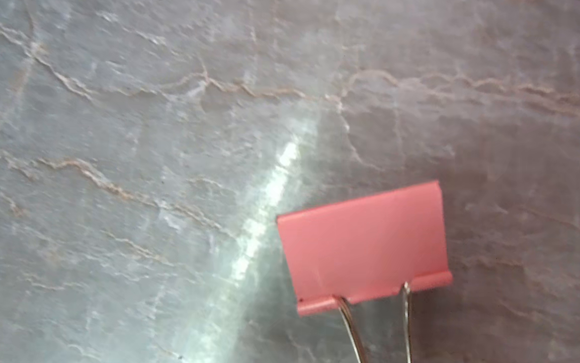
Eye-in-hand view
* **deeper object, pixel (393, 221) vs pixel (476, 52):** Pixel (476, 52).
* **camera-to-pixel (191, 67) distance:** 142 mm.
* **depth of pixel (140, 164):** 140 mm.
